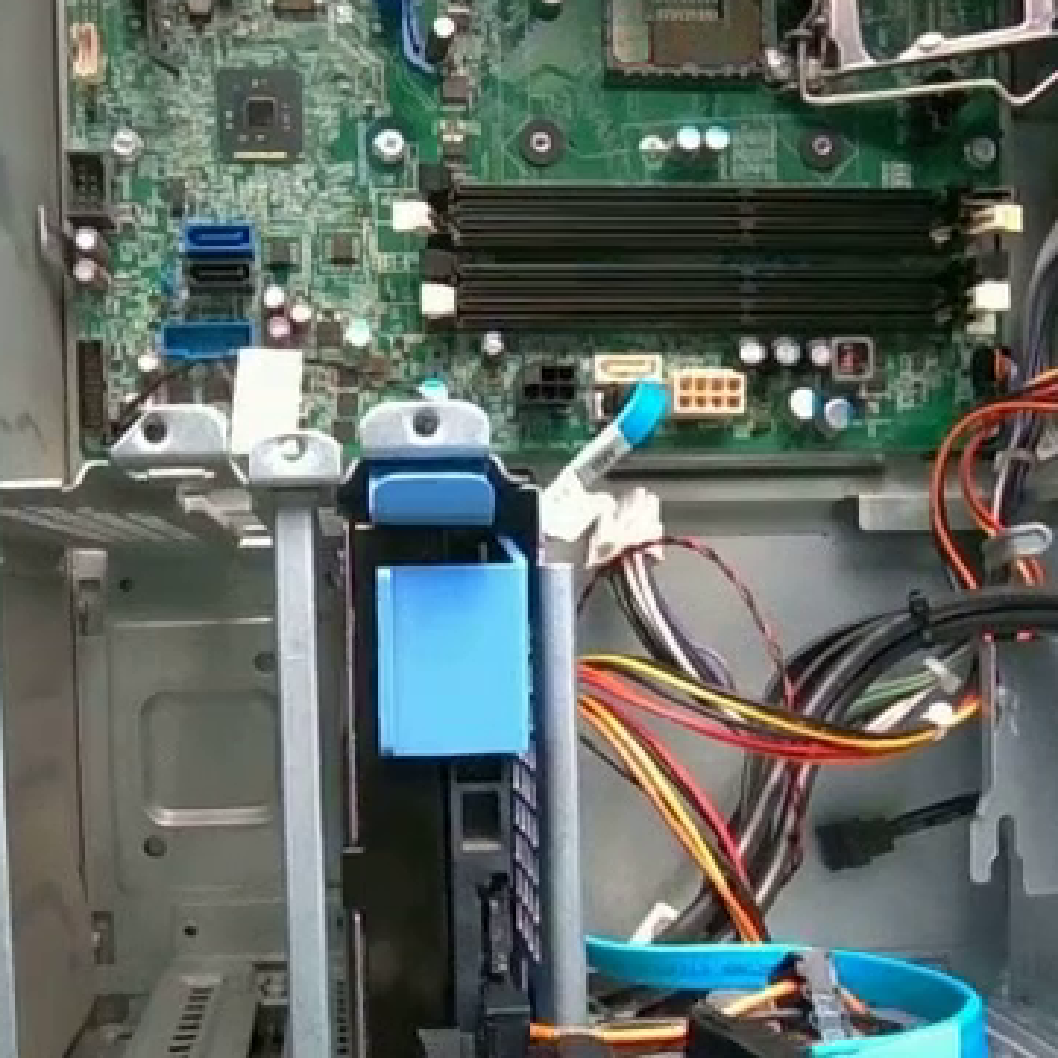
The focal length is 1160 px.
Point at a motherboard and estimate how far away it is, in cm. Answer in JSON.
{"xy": [505, 168], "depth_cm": 29.5}
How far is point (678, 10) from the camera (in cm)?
29.7
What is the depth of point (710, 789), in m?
0.313
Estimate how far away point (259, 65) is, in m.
0.290
